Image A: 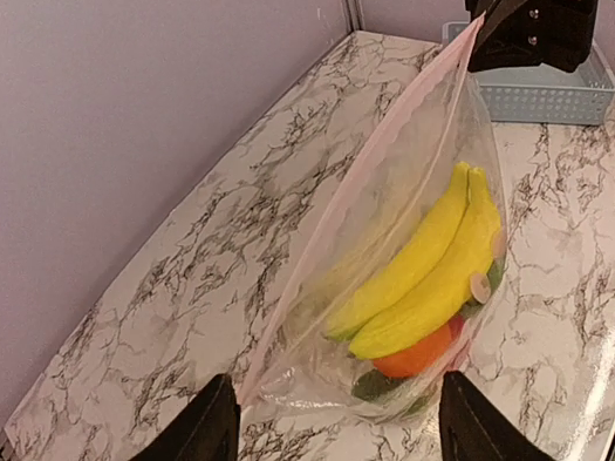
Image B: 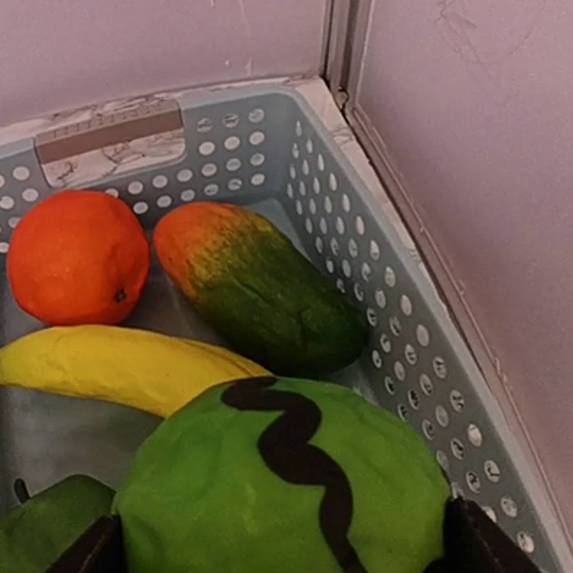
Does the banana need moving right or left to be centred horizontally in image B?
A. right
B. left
A
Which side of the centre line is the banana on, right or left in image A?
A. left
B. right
B
